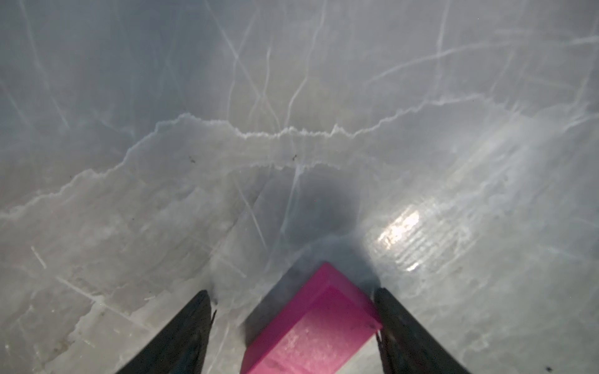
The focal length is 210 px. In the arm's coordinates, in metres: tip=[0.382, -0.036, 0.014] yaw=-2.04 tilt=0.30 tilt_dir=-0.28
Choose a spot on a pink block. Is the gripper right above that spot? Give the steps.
Pink block: pixel (311, 330)
Where the gripper would land: (294, 302)
Error right in the picture ≈ 0.008 m
Error up in the picture ≈ -0.006 m
Picture right, in the arm's axes = (cos(yaw), sin(yaw)) = (cos(-2.04), sin(-2.04)) = (-0.452, -0.892)
Picture up, in the arm's axes = (-sin(yaw), cos(yaw)) = (0.892, -0.452)
Move = error right × picture right + error up × picture up = 0.008 × (-0.452, -0.892) + (-0.006) × (0.892, -0.452) = (-0.009, -0.004) m
Goal = tip + move = (0.382, -0.036) + (-0.009, -0.004) = (0.373, -0.040) m
Distance to move = √((-0.009)² + (-0.004)²) = 0.010 m
Lined up (within 0.02 m)? 0.010 < 0.02, so yes
